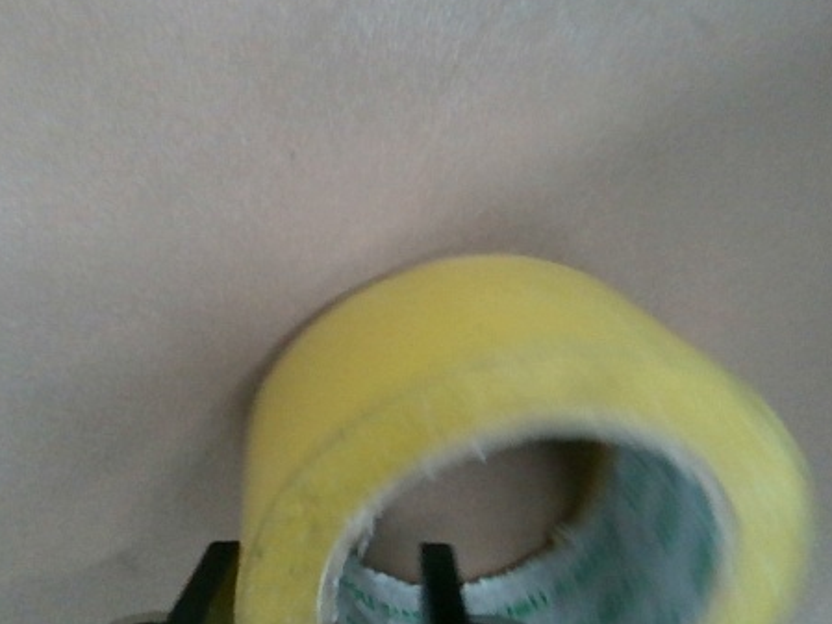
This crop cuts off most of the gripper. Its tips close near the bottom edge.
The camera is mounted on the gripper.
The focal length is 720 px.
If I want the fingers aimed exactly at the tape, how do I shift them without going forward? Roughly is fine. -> 47 mm right, then 20 mm up
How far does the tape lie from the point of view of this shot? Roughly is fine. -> approximately 182 mm
